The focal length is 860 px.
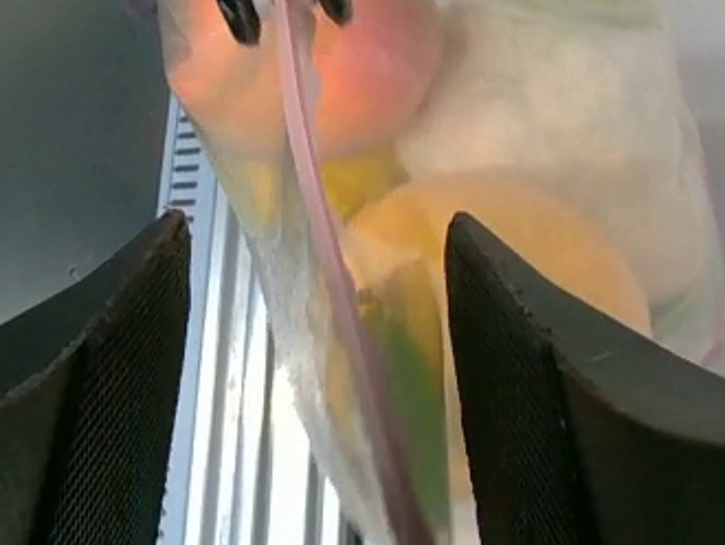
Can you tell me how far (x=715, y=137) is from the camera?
431 mm

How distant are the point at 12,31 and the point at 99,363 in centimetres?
60.0

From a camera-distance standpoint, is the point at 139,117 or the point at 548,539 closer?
the point at 548,539

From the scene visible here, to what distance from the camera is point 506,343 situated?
0.104m

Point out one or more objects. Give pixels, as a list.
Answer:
- zipper [363, 394]

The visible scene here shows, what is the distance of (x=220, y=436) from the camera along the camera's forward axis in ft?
1.596

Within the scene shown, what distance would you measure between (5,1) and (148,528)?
613 millimetres

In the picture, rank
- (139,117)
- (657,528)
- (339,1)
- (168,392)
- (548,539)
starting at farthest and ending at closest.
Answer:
(139,117), (339,1), (168,392), (548,539), (657,528)

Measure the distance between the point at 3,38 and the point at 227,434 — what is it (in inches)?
13.67

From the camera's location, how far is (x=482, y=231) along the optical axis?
0.141 metres

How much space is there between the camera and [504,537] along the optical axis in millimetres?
104

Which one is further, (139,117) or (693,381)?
(139,117)

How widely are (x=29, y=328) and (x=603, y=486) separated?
0.211 feet

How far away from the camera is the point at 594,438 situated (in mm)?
66

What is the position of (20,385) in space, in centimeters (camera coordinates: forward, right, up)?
(8.0, -3.2, -1.0)

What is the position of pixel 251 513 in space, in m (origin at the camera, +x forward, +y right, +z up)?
(0.472, -0.060, -0.127)

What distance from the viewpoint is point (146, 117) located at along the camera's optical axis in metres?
0.549

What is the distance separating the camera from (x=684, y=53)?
0.442 meters
